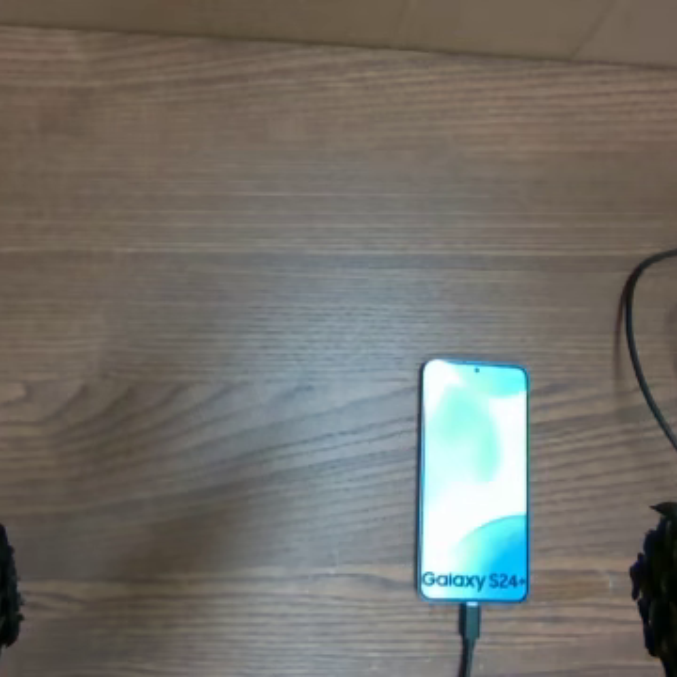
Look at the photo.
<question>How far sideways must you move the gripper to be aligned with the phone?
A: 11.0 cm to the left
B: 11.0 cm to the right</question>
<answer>B</answer>
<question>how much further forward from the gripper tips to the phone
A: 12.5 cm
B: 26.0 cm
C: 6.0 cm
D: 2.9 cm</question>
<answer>B</answer>
